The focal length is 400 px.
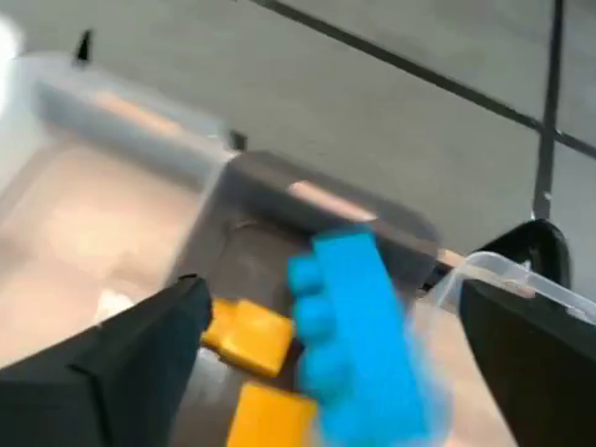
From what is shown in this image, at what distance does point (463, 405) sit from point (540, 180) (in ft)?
5.294

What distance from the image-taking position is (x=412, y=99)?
166.4 centimetres

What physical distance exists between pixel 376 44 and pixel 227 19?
2.112 feet

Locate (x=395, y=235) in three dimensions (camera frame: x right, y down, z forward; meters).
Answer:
(0.064, 0.008, 0.266)

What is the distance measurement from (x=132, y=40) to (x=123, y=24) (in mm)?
84

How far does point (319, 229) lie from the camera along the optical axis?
0.934 feet

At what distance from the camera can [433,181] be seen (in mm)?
1497

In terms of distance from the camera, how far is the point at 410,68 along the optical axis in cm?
174.7

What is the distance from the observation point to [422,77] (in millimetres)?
1737

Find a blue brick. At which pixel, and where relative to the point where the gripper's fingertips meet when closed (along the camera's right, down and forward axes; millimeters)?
(356, 333), offset (19, 36, 92)

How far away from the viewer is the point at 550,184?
1.616 metres

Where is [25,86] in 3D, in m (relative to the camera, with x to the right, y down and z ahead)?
(-0.169, -0.085, 0.248)

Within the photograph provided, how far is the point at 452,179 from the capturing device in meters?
1.520

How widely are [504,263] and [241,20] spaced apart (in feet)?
5.470

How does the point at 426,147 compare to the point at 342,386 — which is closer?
the point at 342,386

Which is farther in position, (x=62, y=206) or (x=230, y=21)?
(x=230, y=21)

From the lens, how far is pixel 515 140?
1688mm

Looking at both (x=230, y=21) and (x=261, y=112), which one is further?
(x=230, y=21)
